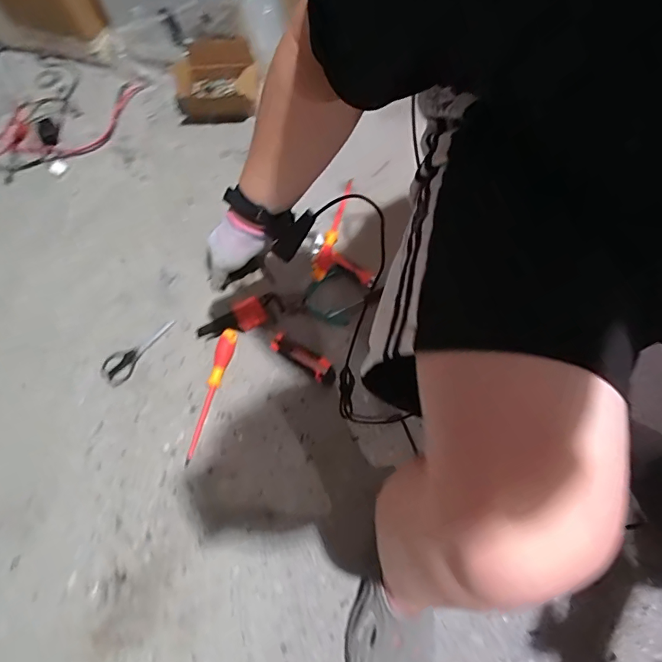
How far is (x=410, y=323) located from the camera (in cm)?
36.8

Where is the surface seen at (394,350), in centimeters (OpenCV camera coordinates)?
(5.4, 1.7, 38.2)

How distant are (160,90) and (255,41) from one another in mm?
260

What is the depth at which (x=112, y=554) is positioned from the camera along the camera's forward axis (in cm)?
76.4

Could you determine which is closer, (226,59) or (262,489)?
(262,489)

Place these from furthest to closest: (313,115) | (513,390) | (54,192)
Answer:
(54,192)
(313,115)
(513,390)

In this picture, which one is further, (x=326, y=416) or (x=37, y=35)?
(x=37, y=35)

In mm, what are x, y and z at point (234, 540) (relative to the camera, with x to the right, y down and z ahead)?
(-161, 350, 757)

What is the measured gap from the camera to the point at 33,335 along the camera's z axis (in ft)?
2.950

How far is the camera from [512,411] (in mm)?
283

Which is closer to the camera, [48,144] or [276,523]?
[276,523]

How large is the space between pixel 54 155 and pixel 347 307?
2.468 ft

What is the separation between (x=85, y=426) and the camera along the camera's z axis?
84.7cm

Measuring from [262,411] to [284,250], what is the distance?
0.362 meters

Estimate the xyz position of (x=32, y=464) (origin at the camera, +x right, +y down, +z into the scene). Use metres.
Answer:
(-0.547, 0.245, 0.830)

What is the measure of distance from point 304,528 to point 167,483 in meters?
0.253

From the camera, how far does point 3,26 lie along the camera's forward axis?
105.3 cm

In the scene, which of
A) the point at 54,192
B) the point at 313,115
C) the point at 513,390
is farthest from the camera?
the point at 54,192

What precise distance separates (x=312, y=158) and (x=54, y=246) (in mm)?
723

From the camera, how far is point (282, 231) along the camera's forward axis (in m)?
0.575

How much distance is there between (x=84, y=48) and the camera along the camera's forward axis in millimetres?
1042

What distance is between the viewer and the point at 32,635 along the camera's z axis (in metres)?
0.737

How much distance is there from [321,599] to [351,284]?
0.553 m
